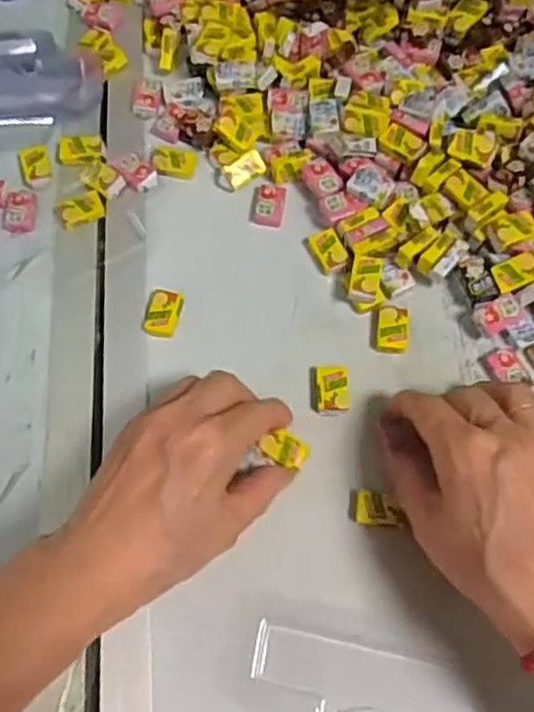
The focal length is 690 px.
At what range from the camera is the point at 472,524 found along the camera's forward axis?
0.288 metres

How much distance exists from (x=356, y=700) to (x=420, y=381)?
0.537 feet

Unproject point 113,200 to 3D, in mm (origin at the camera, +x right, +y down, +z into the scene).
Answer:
(-96, -97, 428)

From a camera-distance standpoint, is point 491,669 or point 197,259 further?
point 197,259

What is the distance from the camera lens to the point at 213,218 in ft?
1.400

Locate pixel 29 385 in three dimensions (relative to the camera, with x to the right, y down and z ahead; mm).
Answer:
(-136, 17, 394)

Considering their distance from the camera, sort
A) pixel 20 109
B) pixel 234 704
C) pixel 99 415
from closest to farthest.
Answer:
pixel 234 704 < pixel 99 415 < pixel 20 109

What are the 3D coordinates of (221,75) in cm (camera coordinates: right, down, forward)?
(-2.9, -18.1, 43.9)

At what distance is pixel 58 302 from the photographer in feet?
1.351

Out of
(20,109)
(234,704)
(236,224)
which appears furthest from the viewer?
(20,109)

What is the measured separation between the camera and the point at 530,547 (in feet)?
0.918

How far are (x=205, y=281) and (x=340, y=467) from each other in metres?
0.135

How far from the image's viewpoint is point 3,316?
0.407 m

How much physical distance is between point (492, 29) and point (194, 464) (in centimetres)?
35.4

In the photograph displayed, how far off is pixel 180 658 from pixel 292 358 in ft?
0.546

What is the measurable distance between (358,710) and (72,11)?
19.13 inches

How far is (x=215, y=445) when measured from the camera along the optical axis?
0.305m

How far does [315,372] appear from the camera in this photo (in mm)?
386

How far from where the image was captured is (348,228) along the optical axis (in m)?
0.407

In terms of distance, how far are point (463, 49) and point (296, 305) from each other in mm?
215

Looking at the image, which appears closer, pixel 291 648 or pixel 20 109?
pixel 291 648

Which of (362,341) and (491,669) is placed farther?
(362,341)

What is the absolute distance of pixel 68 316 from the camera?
40.8 centimetres
